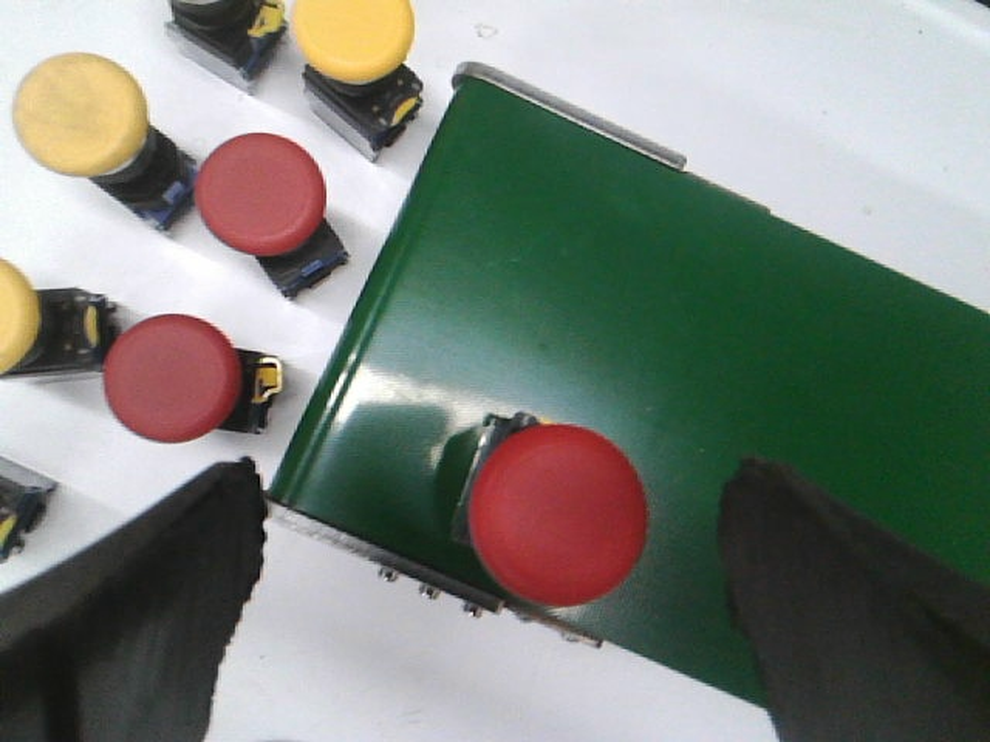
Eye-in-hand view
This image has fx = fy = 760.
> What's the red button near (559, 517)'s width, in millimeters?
approx. 36 millimetres
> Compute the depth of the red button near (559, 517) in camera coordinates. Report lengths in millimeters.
approx. 148 millimetres
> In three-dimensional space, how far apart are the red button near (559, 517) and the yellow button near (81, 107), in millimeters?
approx. 187 millimetres
